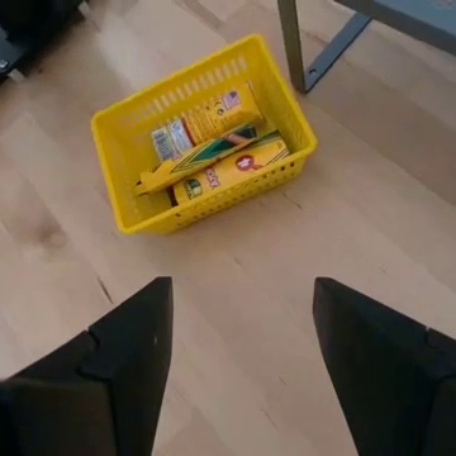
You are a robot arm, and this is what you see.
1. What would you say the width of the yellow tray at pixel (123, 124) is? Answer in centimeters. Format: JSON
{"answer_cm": 15.3}
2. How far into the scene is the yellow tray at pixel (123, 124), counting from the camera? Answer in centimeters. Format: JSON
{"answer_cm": 35.1}
